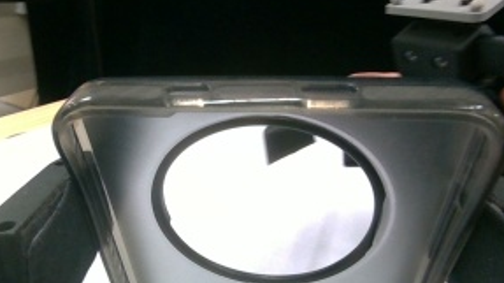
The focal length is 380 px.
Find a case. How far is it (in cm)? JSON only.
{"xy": [422, 132], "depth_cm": 6.5}
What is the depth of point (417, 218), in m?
0.073
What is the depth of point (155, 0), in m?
1.465
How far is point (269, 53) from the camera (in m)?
1.311
